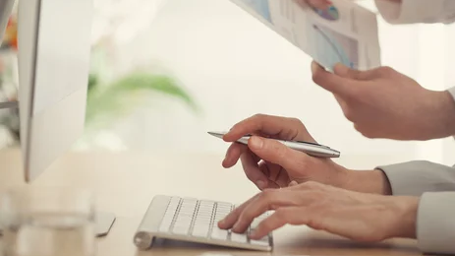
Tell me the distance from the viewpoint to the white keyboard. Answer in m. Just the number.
1.3
